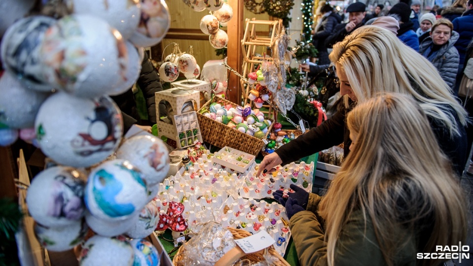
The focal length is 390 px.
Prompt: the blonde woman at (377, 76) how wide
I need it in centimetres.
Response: 46.6

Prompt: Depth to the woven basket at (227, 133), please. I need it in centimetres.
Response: 187.2

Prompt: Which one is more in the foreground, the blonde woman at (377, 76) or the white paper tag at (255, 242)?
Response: white paper tag

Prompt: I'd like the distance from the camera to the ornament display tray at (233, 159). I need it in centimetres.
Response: 175.1

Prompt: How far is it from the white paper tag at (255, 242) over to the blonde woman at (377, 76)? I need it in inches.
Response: 27.1

